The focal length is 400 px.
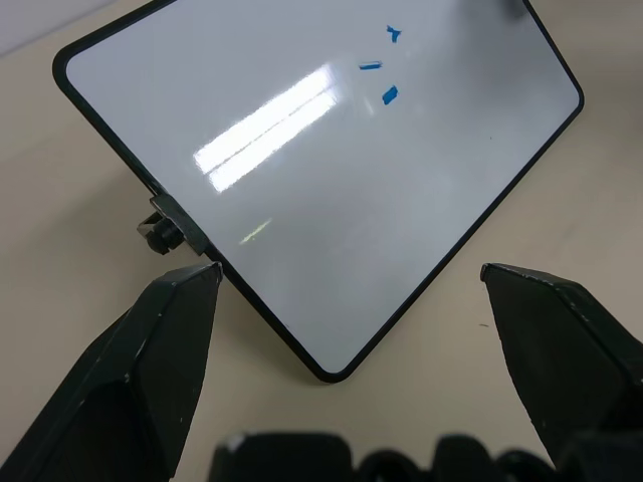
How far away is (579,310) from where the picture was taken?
7.0 cm

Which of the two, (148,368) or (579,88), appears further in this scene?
(579,88)

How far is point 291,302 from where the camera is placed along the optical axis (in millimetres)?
152

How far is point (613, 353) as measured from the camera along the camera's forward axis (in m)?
0.063

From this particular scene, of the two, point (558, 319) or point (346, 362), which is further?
point (346, 362)

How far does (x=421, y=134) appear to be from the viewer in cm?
18.2

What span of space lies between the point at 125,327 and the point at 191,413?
2.5 cm

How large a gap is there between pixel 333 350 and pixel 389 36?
0.465 feet

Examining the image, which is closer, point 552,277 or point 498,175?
point 552,277

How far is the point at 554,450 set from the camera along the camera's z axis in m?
0.074

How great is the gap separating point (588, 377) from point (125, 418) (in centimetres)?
7.6

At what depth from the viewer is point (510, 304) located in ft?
0.297

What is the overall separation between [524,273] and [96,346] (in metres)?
0.085

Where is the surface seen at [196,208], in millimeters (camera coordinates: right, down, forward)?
(-45, -13, 144)

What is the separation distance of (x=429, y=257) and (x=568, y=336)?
108mm

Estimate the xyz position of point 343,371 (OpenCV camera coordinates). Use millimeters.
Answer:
(9, 50, 154)

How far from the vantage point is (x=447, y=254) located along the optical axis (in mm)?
183

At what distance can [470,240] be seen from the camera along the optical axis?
0.648 feet

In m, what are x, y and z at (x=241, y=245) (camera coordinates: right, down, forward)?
(-0.030, 0.001, 0.148)

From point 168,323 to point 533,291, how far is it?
0.072m

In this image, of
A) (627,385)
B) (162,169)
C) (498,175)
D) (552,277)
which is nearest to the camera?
(627,385)

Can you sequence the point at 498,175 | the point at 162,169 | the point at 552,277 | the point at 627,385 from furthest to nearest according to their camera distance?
the point at 498,175 → the point at 162,169 → the point at 552,277 → the point at 627,385

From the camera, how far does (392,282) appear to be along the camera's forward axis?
0.555ft
